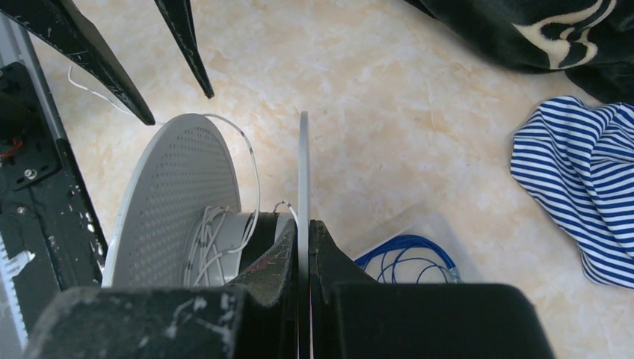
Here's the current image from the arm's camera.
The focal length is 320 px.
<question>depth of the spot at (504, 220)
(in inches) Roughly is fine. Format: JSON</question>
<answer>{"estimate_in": 15}</answer>
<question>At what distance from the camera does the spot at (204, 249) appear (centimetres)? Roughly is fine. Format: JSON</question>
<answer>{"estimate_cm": 17}</answer>
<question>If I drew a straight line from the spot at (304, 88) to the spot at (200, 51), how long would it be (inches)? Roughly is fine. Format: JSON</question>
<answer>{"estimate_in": 7}</answer>
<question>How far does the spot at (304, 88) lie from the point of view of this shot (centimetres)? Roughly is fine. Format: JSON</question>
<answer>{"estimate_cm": 45}</answer>
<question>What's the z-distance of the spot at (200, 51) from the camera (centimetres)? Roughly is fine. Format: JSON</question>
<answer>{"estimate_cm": 48}</answer>
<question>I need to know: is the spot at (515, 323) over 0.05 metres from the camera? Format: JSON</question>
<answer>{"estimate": false}</answer>
